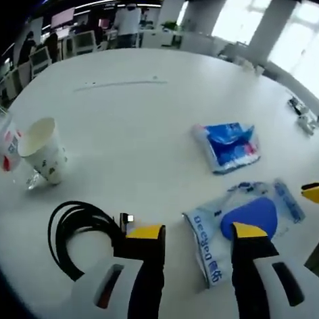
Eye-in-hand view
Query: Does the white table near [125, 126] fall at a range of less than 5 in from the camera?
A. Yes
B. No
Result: B
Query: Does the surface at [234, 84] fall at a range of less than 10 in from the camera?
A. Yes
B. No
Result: B
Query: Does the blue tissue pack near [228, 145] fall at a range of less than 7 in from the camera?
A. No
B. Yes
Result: A
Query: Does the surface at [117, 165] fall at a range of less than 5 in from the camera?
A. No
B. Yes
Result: A
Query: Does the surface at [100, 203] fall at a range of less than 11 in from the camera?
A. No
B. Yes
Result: B
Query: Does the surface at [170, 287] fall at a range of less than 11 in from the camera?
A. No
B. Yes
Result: B
